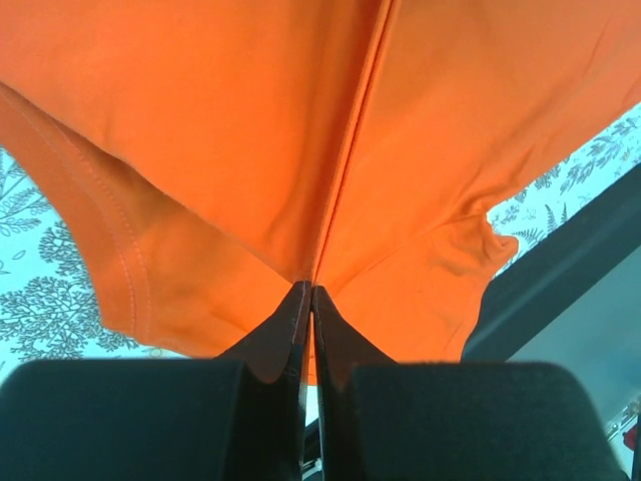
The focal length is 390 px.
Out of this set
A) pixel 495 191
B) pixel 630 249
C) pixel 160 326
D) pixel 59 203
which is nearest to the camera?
pixel 59 203

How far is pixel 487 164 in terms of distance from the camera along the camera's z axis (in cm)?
29.8

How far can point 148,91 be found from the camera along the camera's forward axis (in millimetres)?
155

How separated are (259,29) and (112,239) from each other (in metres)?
0.128

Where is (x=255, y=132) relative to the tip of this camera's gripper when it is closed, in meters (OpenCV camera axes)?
(-0.023, -0.065, 0.017)

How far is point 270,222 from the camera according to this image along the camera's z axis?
0.160 m

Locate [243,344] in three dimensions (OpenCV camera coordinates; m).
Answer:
(-0.015, 0.022, 0.087)

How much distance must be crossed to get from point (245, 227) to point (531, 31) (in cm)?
25.6

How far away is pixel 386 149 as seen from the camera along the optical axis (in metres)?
0.256

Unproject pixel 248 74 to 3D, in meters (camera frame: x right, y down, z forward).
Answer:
(-0.027, -0.071, 0.164)

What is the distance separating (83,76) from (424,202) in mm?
221

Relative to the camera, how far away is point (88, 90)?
0.150m

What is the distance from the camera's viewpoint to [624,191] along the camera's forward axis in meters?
0.406

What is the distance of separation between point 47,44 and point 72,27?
0.011m

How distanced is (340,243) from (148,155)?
0.144 meters

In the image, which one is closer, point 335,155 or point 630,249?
point 335,155

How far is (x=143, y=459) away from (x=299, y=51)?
0.556 feet

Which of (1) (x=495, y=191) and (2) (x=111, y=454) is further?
(1) (x=495, y=191)

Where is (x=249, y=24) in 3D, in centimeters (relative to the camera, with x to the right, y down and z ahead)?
(-2.6, -9.1, 16.2)

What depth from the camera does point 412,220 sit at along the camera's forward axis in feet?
0.943

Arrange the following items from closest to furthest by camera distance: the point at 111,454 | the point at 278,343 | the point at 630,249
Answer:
the point at 111,454, the point at 278,343, the point at 630,249

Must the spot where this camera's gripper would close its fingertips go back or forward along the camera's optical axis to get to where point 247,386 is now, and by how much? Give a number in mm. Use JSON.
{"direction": "back", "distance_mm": 113}

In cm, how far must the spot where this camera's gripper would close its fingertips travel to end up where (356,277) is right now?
14.0

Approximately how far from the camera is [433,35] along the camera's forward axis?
0.787ft

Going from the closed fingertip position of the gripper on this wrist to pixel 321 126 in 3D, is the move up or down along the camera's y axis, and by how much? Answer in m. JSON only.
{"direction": "up", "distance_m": 0.068}

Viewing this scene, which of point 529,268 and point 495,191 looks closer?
point 495,191

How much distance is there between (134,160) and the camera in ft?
0.523
